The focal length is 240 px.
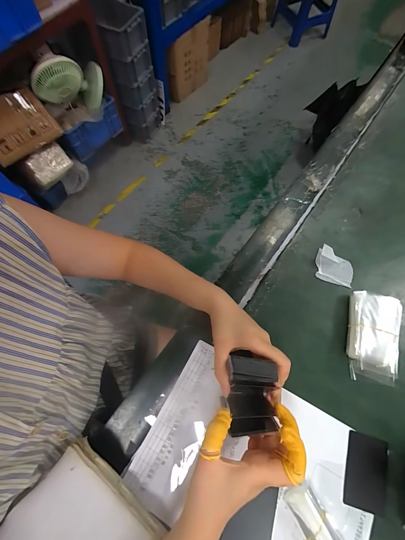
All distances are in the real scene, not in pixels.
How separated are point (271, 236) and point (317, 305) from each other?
14.5cm

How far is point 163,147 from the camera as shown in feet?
5.019

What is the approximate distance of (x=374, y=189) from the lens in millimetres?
473

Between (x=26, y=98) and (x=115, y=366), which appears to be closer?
(x=115, y=366)

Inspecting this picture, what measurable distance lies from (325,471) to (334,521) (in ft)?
0.160

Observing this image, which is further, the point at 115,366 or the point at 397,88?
the point at 397,88

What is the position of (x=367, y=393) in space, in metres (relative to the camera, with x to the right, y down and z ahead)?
(0.234, 0.176, 0.342)

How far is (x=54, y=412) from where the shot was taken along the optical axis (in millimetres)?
288

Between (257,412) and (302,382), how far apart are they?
0.082 m

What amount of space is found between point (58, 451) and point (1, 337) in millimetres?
204

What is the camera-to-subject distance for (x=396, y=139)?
1.730 ft

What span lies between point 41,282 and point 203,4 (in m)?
2.028

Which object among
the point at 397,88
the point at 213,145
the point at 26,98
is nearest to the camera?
the point at 397,88

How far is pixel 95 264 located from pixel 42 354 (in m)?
0.147

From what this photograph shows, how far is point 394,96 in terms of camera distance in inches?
22.68

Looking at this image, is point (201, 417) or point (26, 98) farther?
point (26, 98)

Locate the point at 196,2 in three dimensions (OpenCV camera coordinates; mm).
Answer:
(-35, -1589, 1430)

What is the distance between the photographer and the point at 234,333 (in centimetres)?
31.3

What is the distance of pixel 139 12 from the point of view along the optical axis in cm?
106.2

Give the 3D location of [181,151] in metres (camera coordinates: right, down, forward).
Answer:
(-0.137, -0.757, 1.544)

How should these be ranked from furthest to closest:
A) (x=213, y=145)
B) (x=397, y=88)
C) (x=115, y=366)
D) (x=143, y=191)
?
(x=213, y=145)
(x=143, y=191)
(x=397, y=88)
(x=115, y=366)

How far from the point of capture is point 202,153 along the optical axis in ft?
5.035

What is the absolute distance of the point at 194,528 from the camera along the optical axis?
0.739 ft
